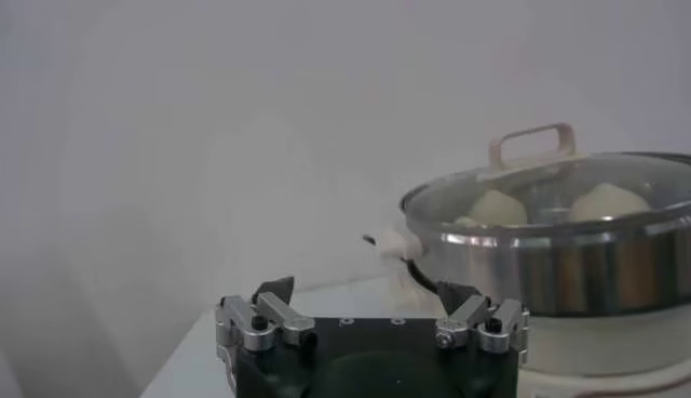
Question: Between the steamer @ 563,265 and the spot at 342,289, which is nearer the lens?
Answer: The steamer @ 563,265 sits closer.

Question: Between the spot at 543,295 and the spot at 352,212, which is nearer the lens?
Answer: The spot at 543,295 sits closer.

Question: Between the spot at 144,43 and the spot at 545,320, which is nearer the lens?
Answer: The spot at 545,320 sits closer.

